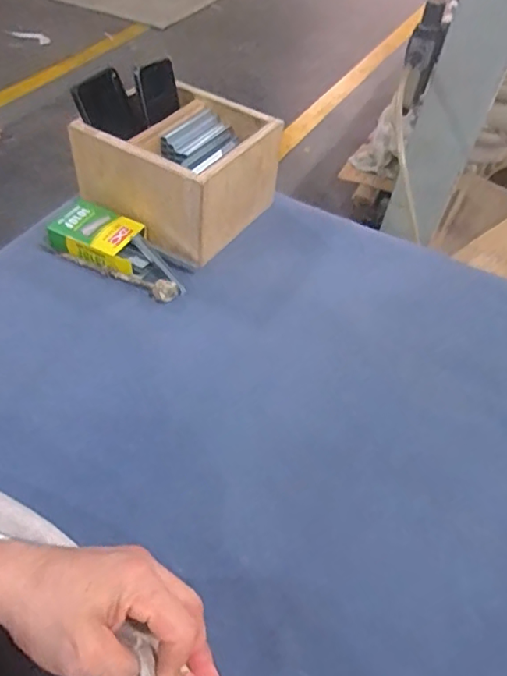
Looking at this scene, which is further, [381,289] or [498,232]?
[498,232]

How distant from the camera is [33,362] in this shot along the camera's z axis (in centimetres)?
56.9

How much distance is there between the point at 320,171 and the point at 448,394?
1773 millimetres

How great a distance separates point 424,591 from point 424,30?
97.3 cm

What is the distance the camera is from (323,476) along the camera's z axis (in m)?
0.52

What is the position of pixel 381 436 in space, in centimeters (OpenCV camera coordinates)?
(12.7, 9.8, 55.5)

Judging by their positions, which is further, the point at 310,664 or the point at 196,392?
the point at 196,392

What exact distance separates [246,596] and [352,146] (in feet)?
7.21

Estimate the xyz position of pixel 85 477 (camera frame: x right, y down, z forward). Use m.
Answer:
(-0.161, 0.132, 0.497)

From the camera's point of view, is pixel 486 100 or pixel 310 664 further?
pixel 486 100

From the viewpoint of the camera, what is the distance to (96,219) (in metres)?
0.70

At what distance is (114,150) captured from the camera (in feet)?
2.11

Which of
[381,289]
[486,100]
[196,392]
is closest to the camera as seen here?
[196,392]

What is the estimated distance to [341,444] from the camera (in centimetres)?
54.5

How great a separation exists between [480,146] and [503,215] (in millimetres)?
261

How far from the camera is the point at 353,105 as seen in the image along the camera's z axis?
8.577ft

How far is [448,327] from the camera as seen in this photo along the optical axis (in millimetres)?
667

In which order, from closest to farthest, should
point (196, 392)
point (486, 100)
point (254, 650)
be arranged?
point (254, 650) → point (196, 392) → point (486, 100)

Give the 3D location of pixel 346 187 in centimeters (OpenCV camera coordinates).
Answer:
(36.2, -60.2, 213.8)

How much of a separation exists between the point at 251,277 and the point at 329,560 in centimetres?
34.9

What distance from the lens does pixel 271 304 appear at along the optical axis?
65.6cm

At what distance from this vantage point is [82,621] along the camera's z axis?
315 millimetres

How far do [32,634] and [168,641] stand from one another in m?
0.08
